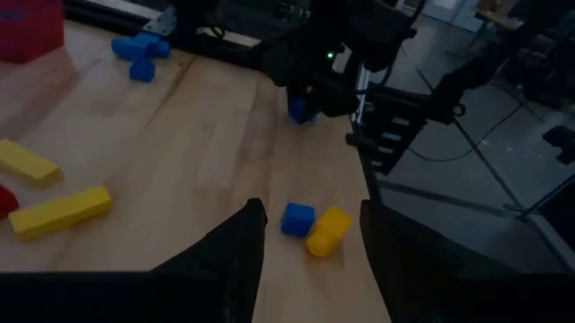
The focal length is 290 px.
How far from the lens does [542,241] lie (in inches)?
72.40

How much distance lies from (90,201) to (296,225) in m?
0.210

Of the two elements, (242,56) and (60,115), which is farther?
(242,56)

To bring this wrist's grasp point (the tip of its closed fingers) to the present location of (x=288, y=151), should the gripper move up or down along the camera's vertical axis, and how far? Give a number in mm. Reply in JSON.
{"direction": "up", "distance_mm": 39}

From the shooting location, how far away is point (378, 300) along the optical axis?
0.311 metres

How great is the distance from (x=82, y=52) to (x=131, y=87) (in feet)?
0.431

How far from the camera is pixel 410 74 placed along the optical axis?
11.418ft

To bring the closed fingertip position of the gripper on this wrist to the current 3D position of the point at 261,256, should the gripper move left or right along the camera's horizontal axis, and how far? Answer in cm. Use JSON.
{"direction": "left", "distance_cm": 1.9}

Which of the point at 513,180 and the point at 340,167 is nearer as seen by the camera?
the point at 340,167

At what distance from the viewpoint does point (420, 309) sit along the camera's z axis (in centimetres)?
6.9

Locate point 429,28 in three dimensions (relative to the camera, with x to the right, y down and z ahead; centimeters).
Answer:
(261.4, -254.7, 540.1)

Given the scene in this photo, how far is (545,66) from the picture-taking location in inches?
156.59

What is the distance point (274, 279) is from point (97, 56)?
483 mm

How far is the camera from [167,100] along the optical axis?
46.1 centimetres

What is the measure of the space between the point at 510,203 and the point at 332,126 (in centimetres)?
216.5

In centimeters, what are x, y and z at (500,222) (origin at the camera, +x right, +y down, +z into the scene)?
(136.7, 38.2, 186.1)

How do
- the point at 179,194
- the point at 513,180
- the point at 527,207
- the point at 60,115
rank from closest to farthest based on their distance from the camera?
the point at 179,194, the point at 60,115, the point at 527,207, the point at 513,180

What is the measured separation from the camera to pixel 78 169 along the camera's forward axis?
1.061 ft

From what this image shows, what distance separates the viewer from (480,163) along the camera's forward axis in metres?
2.383

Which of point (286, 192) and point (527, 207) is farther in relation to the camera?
point (527, 207)

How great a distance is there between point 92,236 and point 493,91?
499.1 cm

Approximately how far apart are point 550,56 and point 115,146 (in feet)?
17.679

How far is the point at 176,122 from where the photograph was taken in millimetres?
429

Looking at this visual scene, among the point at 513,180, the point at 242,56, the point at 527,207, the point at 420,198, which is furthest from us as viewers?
the point at 513,180

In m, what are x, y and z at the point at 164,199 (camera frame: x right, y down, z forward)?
(-0.140, 0.040, 0.326)

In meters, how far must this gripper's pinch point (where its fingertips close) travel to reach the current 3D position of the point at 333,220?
0.234

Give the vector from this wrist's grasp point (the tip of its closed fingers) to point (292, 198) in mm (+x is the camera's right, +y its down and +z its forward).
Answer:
(-6, 27, 274)
